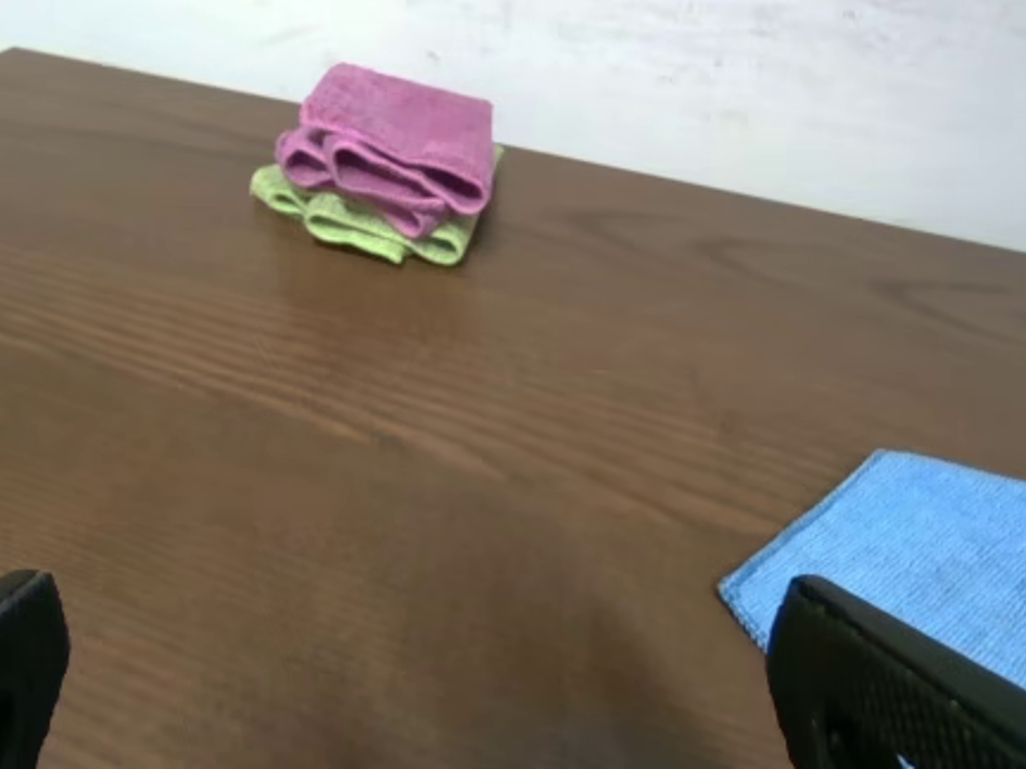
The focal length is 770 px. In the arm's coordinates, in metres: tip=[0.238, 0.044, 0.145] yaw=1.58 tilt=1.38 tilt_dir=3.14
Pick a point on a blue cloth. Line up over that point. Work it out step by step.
Blue cloth: at (1015, 566)
Going straight down, the gripper lands: below the picture
Error right in the picture ≈ 0.263 m
Error up in the picture ≈ 0.141 m
Picture right, in the arm's axes = (cos(yaw), sin(yaw)) = (cos(1.58), sin(1.58)) = (-0.009, 1.000)
Picture up, in the arm's axes = (-sin(yaw), cos(yaw)) = (-1.000, -0.009)
Move = error right × picture right + error up × picture up = 0.263 × (-0.009, 1.000) + 0.141 × (-1.000, -0.009) = (-0.143, 0.262) m
Goal = tip + move = (0.238, 0.044) + (-0.143, 0.262) = (0.095, 0.306) m
Length of the move = √((-0.143)² + 0.262²) = 0.298 m
Lined up before moving (within 0.02 m)? 0.298 ≥ 0.02, so no
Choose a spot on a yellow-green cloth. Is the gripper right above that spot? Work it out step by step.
Yellow-green cloth: at (340, 221)
Going straight down, the gripper lands: below the picture
Error right in the picture ≈ -0.029 m
Error up in the picture ≈ 0.338 m
Picture right, in the arm's axes = (cos(yaw), sin(yaw)) = (cos(1.58), sin(1.58)) = (-0.009, 1.000)
Picture up, in the arm's axes = (-sin(yaw), cos(yaw)) = (-1.000, -0.009)
Move = error right × picture right + error up × picture up = -0.029 × (-0.009, 1.000) + 0.338 × (-1.000, -0.009) = (-0.338, -0.032) m
Goal = tip + move = (0.238, 0.044) + (-0.338, -0.032) = (-0.100, 0.012) m
Length of the move = √((-0.338)² + (-0.032)²) = 0.340 m
Lined up (within 0.02 m)? 0.340 ≥ 0.02, so no
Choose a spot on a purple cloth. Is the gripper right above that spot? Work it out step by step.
Purple cloth: at (393, 143)
Going straight down, the gripper lands: below the picture
Error right in the picture ≈ -0.004 m
Error up in the picture ≈ 0.350 m
Picture right, in the arm's axes = (cos(yaw), sin(yaw)) = (cos(1.58), sin(1.58)) = (-0.009, 1.000)
Picture up, in the arm's axes = (-sin(yaw), cos(yaw)) = (-1.000, -0.009)
Move = error right × picture right + error up × picture up = -0.004 × (-0.009, 1.000) + 0.350 × (-1.000, -0.009) = (-0.350, -0.007) m
Goal = tip + move = (0.238, 0.044) + (-0.350, -0.007) = (-0.112, 0.037) m
Length of the move = √((-0.350)² + (-0.007)²) = 0.350 m
Lined up (within 0.02 m)? 0.350 ≥ 0.02, so no
